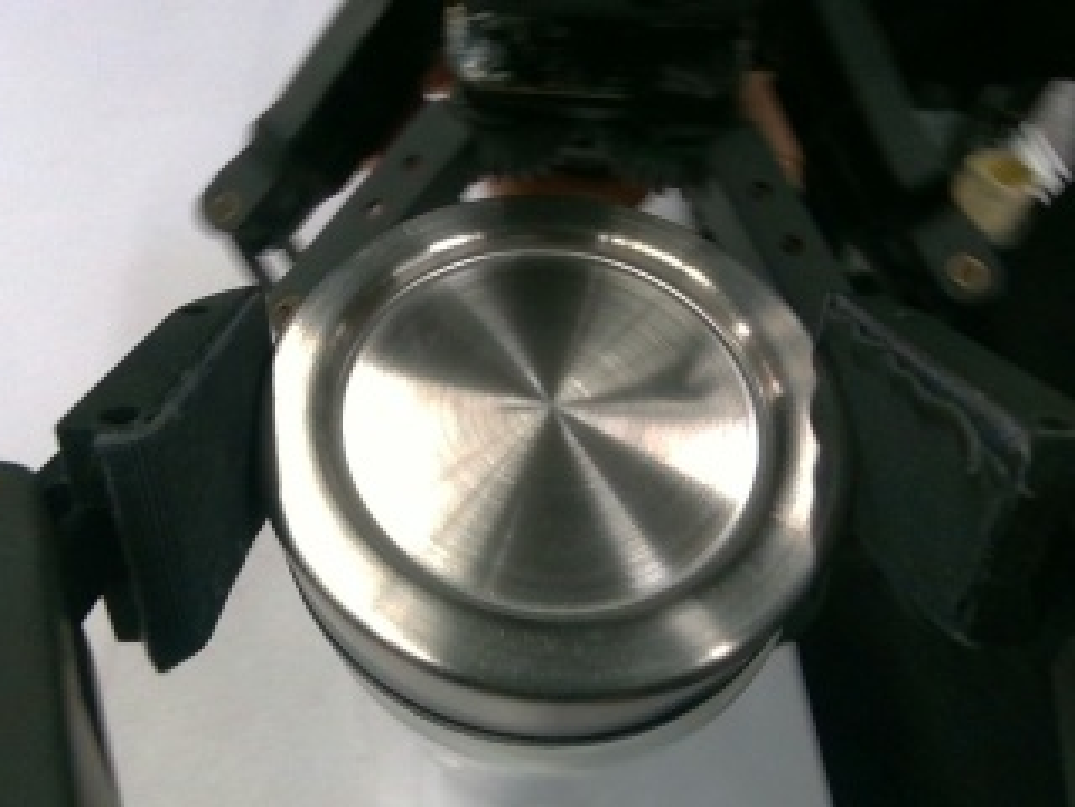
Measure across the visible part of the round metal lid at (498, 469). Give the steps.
Real size ≈ 6.8 cm
Edges: (281, 479), (815, 455)
Size in the image = sqrt((815 - 281)^2 + (479 - 455)^2) = 535 px
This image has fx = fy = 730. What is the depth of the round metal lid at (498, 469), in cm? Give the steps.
Depth = focal length * real size / size in the image = 730 * 6.8 / 535 = 9.3 cm
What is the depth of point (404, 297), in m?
0.106
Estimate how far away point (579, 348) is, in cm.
10.1
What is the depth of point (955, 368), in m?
0.080
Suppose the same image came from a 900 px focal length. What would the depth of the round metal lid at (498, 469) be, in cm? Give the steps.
Depth = focal length * real size / size in the image = 900 * 6.8 / 535 = 11.4 cm
